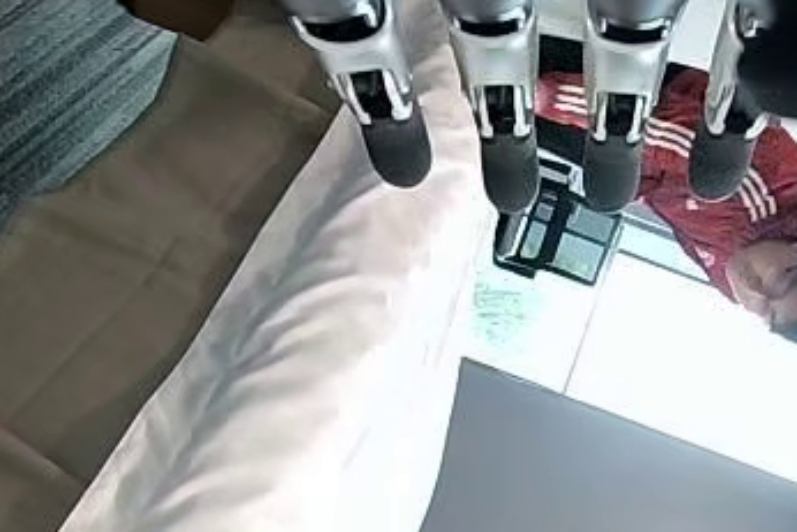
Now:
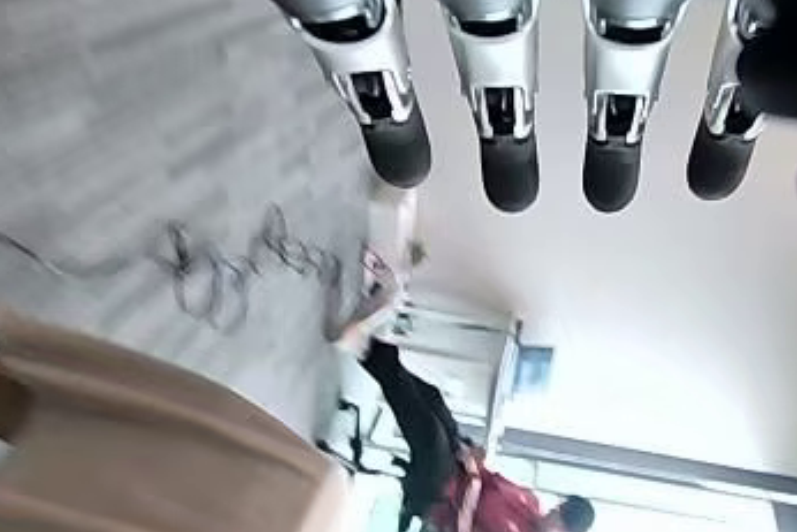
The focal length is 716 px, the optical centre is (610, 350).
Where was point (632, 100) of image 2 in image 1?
on the gripper
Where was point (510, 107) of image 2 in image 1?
on the gripper
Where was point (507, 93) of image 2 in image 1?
on the gripper
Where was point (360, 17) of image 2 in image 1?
on the gripper
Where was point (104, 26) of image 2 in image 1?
out of view
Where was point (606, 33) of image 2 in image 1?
on the gripper
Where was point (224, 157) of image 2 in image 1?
out of view
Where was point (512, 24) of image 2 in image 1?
on the gripper
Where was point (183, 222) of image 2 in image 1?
out of view
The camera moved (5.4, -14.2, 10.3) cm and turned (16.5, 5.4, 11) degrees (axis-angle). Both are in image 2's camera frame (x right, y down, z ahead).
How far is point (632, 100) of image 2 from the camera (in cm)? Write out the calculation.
Match in image 1: it moves with the camera, so can't triangulate
Depth ≈ 14.4 cm
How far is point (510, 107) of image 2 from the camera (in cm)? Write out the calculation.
Match in image 1: it moves with the camera, so can't triangulate
Depth ≈ 14.6 cm
